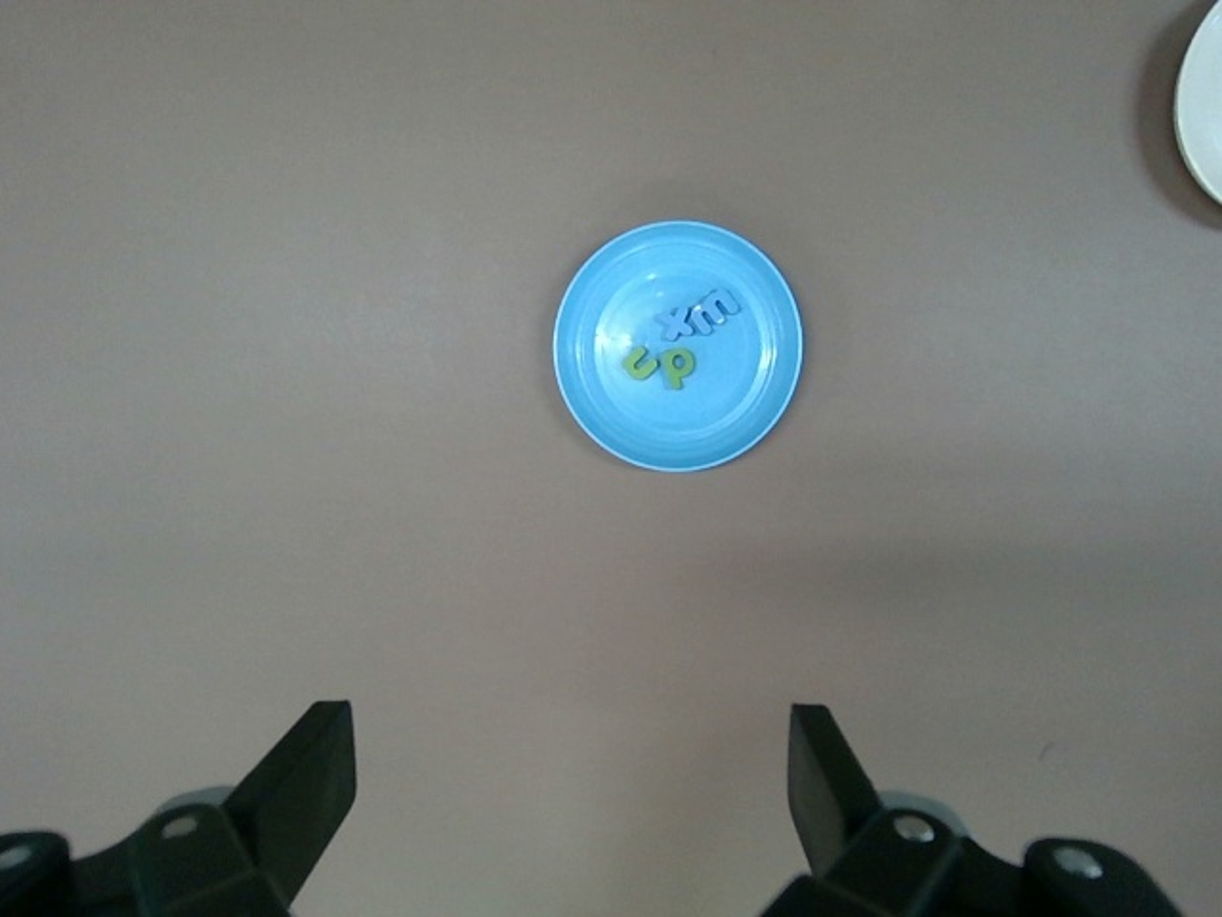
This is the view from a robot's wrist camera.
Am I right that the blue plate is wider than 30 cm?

No

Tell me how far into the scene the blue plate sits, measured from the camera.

61.1 cm

